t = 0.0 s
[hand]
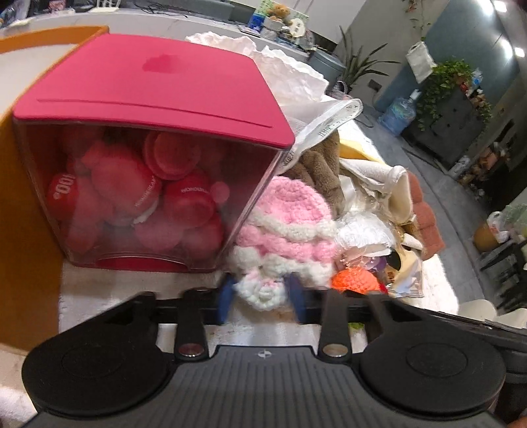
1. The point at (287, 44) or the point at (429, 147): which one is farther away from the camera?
the point at (429, 147)
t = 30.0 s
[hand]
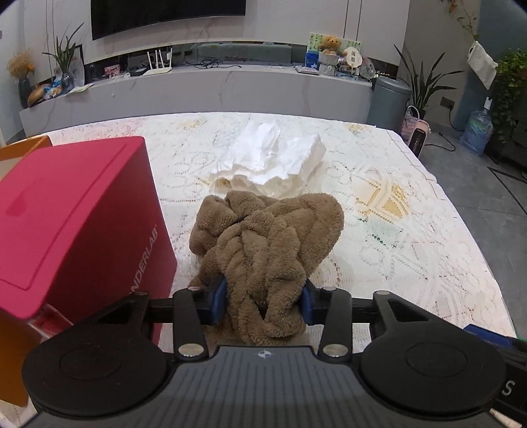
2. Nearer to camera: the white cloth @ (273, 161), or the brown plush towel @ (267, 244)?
the brown plush towel
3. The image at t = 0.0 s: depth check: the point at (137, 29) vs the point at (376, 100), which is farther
the point at (376, 100)
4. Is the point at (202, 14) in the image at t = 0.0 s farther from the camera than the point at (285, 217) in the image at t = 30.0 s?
yes
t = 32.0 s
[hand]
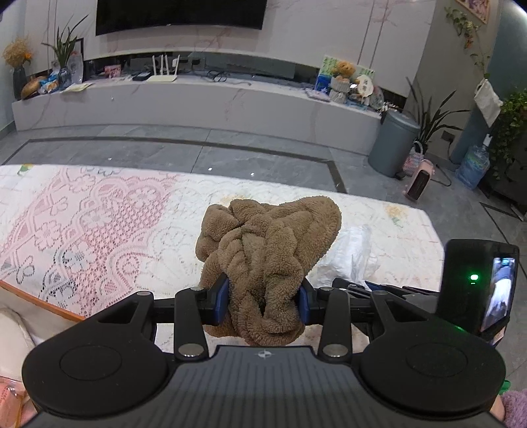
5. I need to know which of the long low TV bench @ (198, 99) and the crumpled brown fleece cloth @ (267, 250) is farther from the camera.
the long low TV bench
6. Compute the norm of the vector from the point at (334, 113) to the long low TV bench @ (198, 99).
0.8 m
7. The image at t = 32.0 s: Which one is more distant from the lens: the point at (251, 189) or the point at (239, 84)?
the point at (239, 84)
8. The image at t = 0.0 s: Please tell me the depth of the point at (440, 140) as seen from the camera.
2.2 m
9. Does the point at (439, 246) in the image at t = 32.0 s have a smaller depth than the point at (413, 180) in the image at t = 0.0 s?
no
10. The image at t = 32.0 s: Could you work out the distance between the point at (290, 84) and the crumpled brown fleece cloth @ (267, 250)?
1.6 m
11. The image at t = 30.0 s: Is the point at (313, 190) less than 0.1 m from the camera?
no
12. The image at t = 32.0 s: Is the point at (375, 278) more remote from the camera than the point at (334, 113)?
no
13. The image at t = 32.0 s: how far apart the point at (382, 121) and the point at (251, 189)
1.3 m
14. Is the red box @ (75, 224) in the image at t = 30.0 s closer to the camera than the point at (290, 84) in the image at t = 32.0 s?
yes
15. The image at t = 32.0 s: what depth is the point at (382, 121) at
1.3 m
